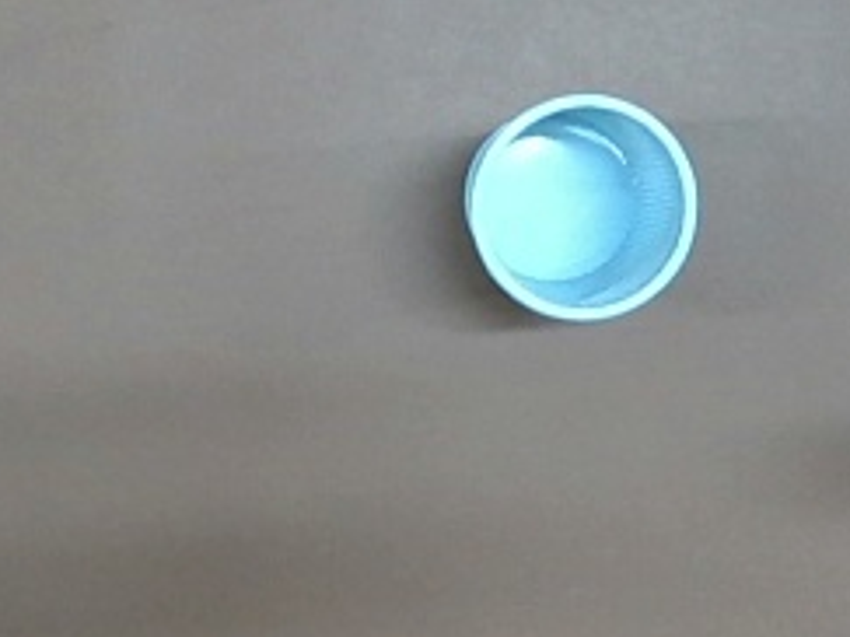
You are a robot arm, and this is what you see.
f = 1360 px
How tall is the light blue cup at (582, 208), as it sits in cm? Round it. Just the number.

8

